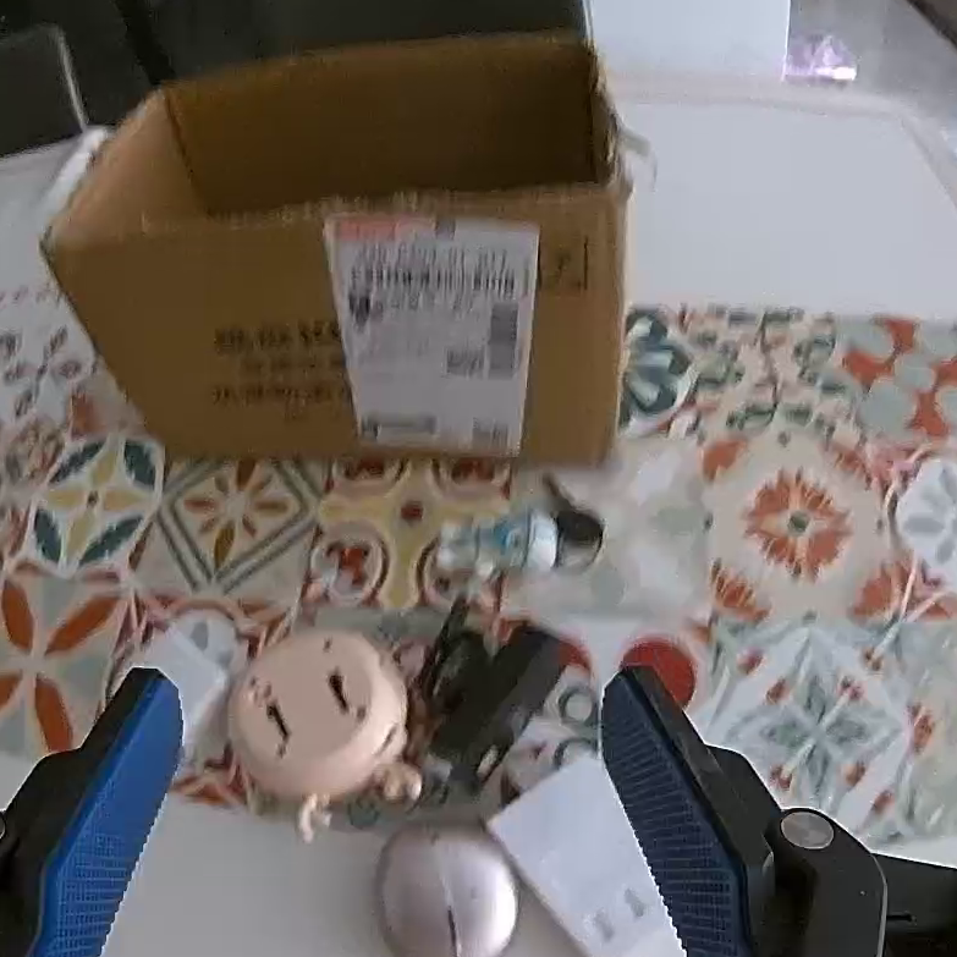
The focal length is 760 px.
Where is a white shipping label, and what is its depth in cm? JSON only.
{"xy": [436, 297], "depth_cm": 26.2}
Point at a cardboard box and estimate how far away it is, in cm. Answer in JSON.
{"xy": [362, 248], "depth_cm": 24.9}
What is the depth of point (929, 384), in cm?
32.5
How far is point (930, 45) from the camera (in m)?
1.878
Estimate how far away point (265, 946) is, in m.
0.248
